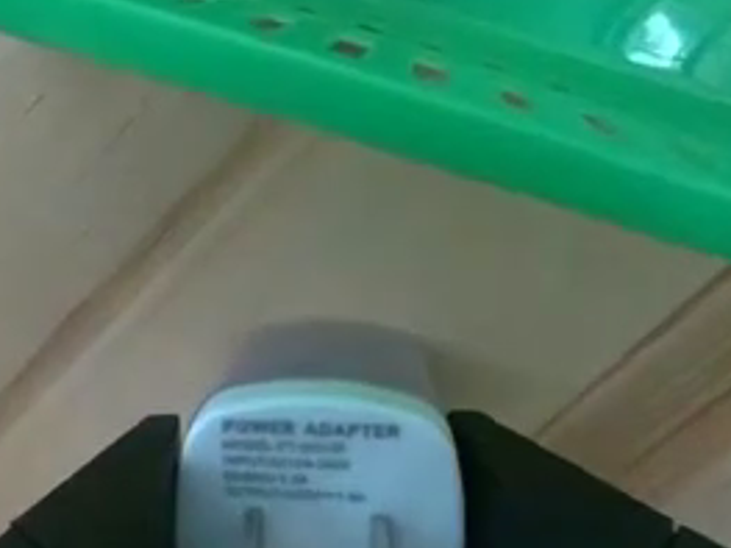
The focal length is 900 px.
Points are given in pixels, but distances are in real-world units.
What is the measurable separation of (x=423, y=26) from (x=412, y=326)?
0.125 ft

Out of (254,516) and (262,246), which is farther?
(262,246)

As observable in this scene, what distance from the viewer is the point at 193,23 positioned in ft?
0.187

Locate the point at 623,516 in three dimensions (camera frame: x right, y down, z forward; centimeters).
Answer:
(2.2, 2.1, 7.9)

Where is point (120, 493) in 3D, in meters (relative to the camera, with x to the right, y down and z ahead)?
(-0.022, 0.020, 0.079)

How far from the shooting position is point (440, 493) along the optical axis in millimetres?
89

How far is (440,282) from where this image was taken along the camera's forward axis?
0.119 m

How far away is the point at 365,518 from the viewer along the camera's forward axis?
8.9cm

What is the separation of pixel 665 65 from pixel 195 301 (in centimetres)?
6.5

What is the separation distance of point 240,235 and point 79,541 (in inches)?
2.24

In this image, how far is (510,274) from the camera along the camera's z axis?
118 millimetres

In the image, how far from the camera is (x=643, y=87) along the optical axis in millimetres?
106

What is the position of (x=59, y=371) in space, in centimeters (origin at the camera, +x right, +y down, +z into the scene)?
(-4.3, 1.4, 12.3)

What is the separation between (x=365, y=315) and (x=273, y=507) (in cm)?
3.7

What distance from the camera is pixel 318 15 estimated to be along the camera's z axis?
0.090 metres

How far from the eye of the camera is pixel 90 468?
3.30 inches

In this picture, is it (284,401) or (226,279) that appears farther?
(226,279)

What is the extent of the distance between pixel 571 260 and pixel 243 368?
0.046 meters

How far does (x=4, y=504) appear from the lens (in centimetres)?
12.7

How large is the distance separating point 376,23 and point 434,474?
48 mm
